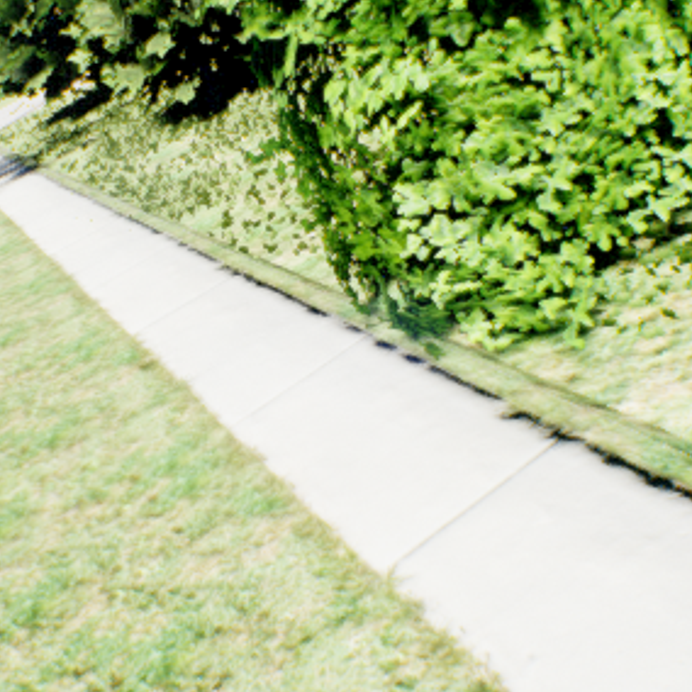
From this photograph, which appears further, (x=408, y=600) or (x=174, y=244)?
(x=174, y=244)

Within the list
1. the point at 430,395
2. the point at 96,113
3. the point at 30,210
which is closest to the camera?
the point at 430,395

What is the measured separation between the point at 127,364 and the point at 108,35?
9528mm

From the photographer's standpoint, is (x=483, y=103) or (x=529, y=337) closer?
(x=483, y=103)

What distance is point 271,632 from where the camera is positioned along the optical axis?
3.65m

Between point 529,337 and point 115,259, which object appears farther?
point 115,259

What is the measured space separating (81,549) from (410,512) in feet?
6.55

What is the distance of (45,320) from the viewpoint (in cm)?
806

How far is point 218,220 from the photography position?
8938mm

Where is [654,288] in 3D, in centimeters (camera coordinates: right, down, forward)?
(181, -38, 496)

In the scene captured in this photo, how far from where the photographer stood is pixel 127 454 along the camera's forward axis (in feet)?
17.3

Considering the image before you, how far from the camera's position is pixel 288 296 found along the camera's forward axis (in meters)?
6.51

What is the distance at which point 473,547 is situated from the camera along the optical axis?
3.70 metres

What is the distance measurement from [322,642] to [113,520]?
1.79m

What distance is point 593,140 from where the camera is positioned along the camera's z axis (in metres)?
4.32

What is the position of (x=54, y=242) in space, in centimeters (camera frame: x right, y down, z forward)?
(-421, -150, 1065)

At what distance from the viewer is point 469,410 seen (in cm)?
450

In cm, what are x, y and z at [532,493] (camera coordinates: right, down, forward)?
(83, 66, 386)

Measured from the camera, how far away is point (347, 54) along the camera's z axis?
3730 millimetres

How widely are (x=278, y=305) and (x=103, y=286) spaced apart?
2.89 metres

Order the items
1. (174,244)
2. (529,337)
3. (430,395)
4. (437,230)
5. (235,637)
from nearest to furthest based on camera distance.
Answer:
(235,637) < (437,230) < (430,395) < (529,337) < (174,244)

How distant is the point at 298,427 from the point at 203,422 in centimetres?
78

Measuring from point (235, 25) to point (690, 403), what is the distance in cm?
1214
